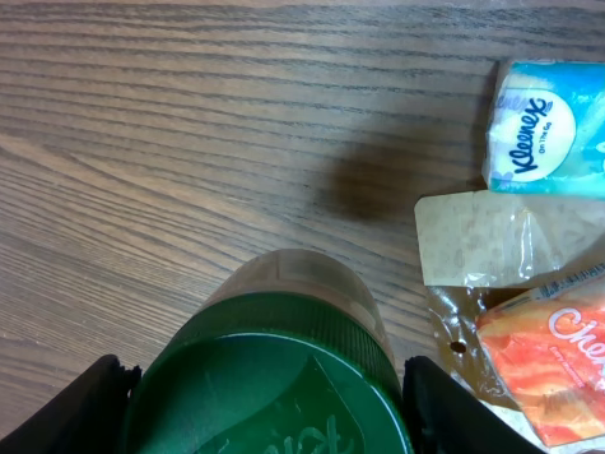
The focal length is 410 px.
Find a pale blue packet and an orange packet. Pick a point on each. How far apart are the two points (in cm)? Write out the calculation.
Pale blue packet: at (590, 134), depth ≈ 15.0 cm
Orange packet: at (586, 339), depth ≈ 14.9 cm
Difference across the image ≈ 7.5 cm
Depth difference = 15.0 - 14.9 = 0.1 cm
Straight-line distance = sqrt(difference across the image^2 + depth difference^2) = sqrt(7.5^2 + 0.1^2) = 7.5 cm
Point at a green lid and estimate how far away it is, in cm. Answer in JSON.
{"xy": [270, 384], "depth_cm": 7.7}
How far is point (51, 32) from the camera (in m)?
0.23
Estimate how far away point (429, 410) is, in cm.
7.8
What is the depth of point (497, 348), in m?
0.17
